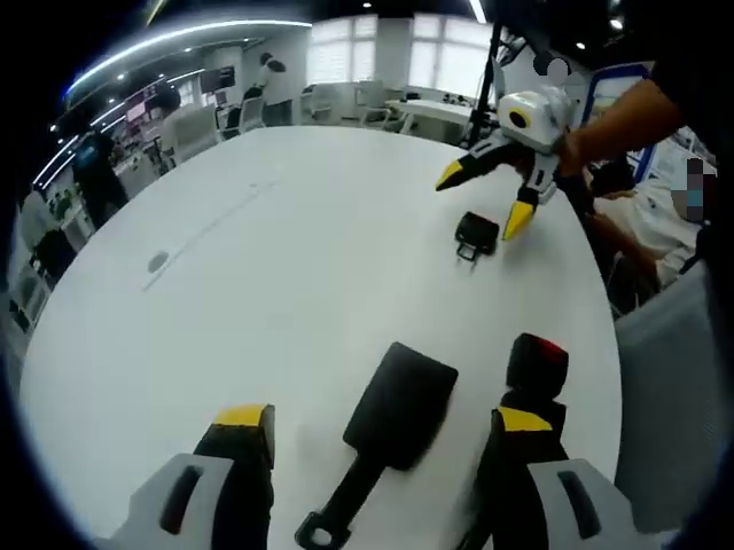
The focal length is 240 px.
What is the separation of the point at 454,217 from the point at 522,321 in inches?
6.99

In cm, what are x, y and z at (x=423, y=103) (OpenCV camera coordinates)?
(43.7, -181.0, 175.2)

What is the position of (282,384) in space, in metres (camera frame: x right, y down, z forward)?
(-0.070, 0.067, 0.161)

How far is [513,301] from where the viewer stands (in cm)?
22.5

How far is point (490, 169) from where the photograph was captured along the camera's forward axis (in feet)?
0.86

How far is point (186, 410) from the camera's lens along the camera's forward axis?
5.23 inches

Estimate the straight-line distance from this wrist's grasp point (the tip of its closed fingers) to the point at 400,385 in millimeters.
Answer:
26

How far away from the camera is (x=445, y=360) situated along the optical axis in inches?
7.18

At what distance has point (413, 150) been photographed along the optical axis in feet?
1.71

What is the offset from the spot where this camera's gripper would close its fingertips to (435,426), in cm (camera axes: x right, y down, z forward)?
(3.3, 2.7, 2.1)

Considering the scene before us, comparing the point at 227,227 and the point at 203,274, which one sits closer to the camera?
the point at 203,274

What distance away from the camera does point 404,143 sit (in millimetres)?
557

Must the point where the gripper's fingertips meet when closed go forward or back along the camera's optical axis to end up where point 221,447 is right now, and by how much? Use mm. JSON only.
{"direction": "back", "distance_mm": 54}

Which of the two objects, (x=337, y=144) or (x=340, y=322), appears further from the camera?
(x=337, y=144)

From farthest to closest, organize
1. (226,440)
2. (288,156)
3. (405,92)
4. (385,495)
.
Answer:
(405,92) > (288,156) > (385,495) > (226,440)

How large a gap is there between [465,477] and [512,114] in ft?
1.15

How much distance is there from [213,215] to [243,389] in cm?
28.7

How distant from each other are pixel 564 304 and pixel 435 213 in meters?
0.21

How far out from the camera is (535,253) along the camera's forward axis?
0.932 feet

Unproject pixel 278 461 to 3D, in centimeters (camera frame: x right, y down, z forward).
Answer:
(-6.6, 11.2, 12.4)

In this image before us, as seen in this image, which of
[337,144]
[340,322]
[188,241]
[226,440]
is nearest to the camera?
[226,440]

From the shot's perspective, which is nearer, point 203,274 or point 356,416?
point 356,416

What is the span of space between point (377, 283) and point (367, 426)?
5.32 inches

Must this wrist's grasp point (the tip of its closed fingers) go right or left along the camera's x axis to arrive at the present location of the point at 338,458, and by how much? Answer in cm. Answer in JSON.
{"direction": "left", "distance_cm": 2.9}

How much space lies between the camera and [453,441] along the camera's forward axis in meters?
0.14

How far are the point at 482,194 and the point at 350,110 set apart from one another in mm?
3769

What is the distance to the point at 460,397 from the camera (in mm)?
163
